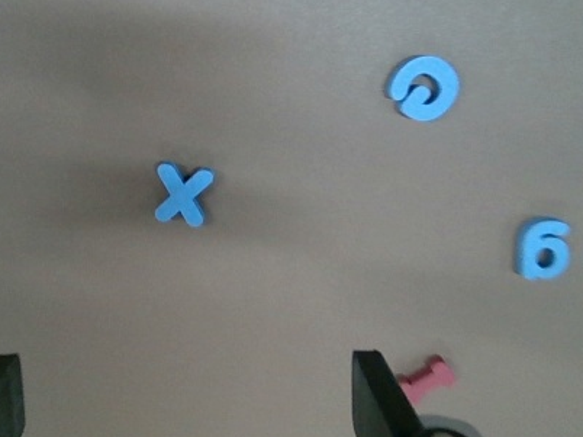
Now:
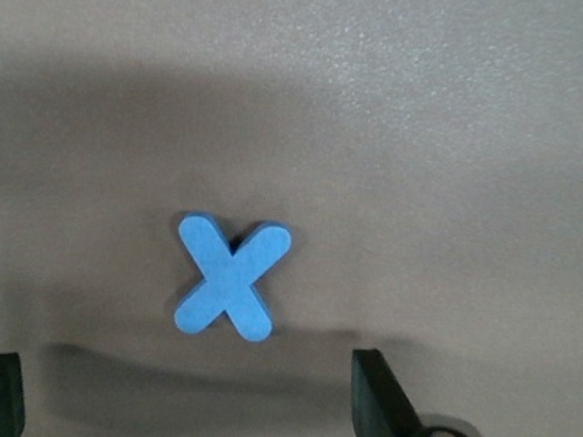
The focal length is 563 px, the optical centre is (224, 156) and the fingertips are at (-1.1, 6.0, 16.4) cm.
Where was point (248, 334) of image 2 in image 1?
[191, 223]
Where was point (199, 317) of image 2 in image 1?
[166, 213]
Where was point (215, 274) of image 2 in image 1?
[175, 192]
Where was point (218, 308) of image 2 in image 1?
[176, 209]
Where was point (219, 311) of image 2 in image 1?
[177, 211]
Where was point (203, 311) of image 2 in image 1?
[169, 211]
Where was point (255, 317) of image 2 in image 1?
[195, 215]
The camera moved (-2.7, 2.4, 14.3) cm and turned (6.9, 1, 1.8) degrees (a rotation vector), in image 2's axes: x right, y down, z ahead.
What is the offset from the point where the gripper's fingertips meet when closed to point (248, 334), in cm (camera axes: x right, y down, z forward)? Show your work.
Same point in image 1: (191, 223)
Lens distortion: small
With the camera's turn undone = (191, 223) rotated by (-6.9, -1, -1.8) degrees = (184, 294)
Shift in x = 184 − 248 = -64 px
Pixels from centre = 184 − 224 = -40 px
Depth = (focal length × move right − pixels from centre × move ahead) / shift = (563 × (-2.7) − (-40) × 14.3) / (-64) = (-1520.1 − (-572)) / (-64) = -948.1 / (-64) = 14.8 cm
Right of the camera = (x − centre x) × depth / focal length = (248 − 224) × 14.8 / 563 = 0.6 cm
Down from the camera = (y − centre y) × depth / focal length = (334 − 156) × 14.8 / 563 = 4.7 cm
Offset = (right, down, depth) − fingertips = (0.6, 4.7, 14.8) − (-1.1, 6.0, 16.4) = (1.7, -1.3, -1.6) cm
Would closing now pinch that exact spot? maybe
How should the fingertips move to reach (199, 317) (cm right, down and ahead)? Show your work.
Same point in image 1: (166, 213)
Lens distortion: small
With the camera's turn undone = (166, 213) rotated by (-6.9, -1, -1.8) degrees = (158, 285)
Shift in x = 158 − 199 = -41 px
Pixels from centre = 158 − 224 = -66 px
Depth = (focal length × move right − pixels from centre × move ahead) / shift = (563 × (-2.7) − (-66) × 14.3) / (-41) = (-1520.1 − (-943.8)) / (-41) = -576.3 / (-41) = 14.1 cm
Right of the camera = (x − centre x) × depth / focal length = (199 − 224) × 14.1 / 563 = -0.6 cm
Down from the camera = (y − centre y) × depth / focal length = (317 − 156) × 14.1 / 563 = 4.0 cm
Offset = (right, down, depth) − fingertips = (-0.6, 4.0, 14.1) − (-1.1, 6.0, 16.4) = (0.5, -2.0, -2.3) cm
Would closing now pinch that exact spot? no
